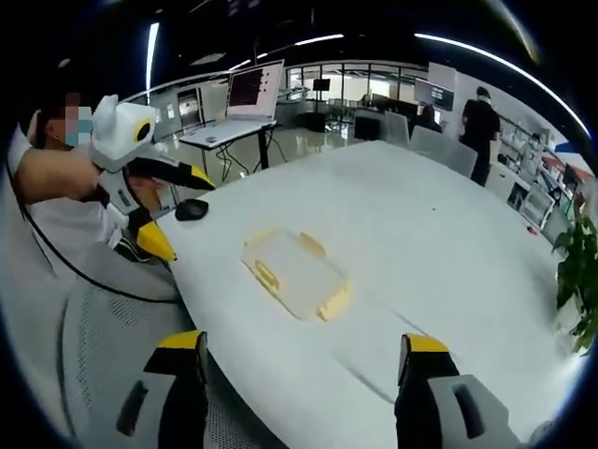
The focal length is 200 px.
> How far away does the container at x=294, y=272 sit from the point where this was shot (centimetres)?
31
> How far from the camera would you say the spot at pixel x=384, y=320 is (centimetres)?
24
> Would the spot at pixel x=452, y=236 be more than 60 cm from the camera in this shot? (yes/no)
no
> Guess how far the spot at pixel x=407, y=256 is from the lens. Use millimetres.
328
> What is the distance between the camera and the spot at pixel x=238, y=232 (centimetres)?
38
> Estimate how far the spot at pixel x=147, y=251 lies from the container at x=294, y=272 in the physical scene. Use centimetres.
22
